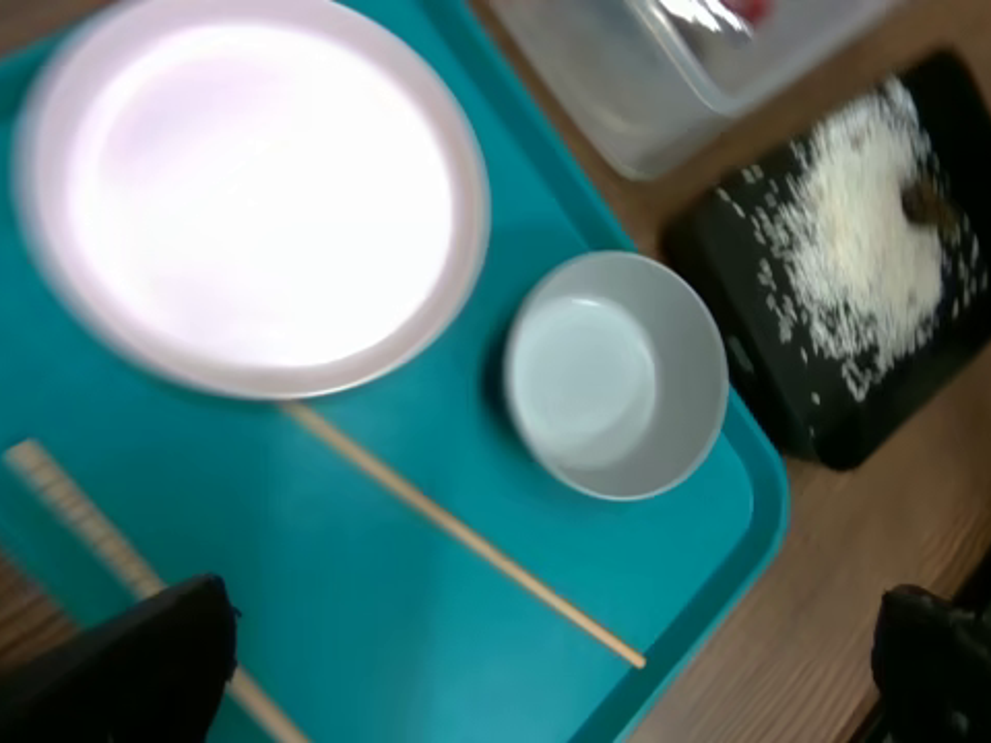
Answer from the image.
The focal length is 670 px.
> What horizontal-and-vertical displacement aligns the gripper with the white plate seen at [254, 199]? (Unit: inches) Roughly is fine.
Left: 5 inches, up: 0 inches.
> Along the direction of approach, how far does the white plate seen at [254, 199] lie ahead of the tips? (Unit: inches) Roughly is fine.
~9 inches.
